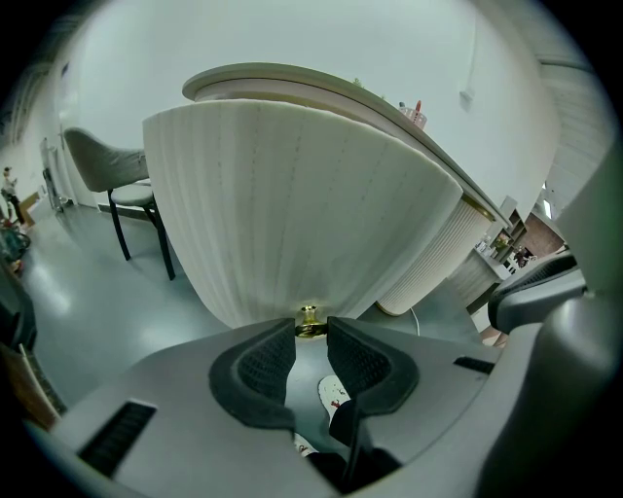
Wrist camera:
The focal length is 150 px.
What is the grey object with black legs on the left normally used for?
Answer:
It is a chair, which is normally used for sitting on.
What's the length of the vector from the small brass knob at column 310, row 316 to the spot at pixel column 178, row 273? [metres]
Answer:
0.988
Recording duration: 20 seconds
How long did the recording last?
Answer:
The recording lasted 20 seconds.
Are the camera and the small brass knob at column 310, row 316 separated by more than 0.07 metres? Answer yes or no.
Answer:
yes
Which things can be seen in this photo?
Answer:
In view are a pale ribbed cabinet or drawer front, a gold-coloured knob, a grey chair with dark legs, a gripper with black fingers, a pale wall, and a shoe on the floor.
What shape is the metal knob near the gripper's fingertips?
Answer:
Round
